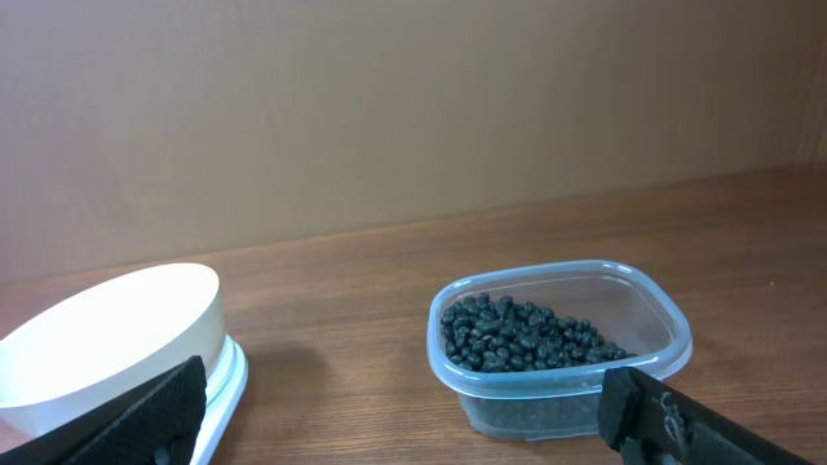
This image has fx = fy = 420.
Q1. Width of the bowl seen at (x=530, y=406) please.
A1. The bowl seen at (x=530, y=406) is approximately 0.151 metres in width.

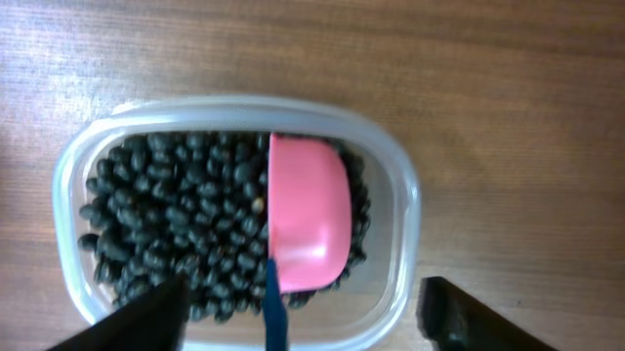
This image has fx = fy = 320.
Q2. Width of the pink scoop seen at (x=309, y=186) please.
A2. The pink scoop seen at (x=309, y=186) is approximately 0.034 metres in width.

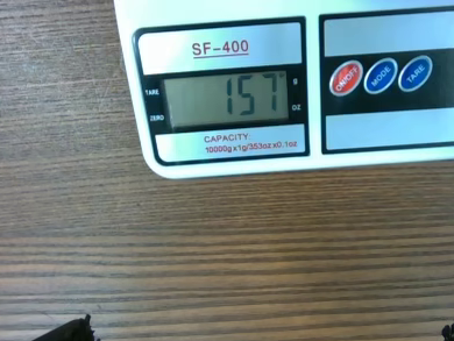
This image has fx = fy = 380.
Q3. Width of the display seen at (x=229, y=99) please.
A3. The display seen at (x=229, y=99) is approximately 0.020 metres in width.

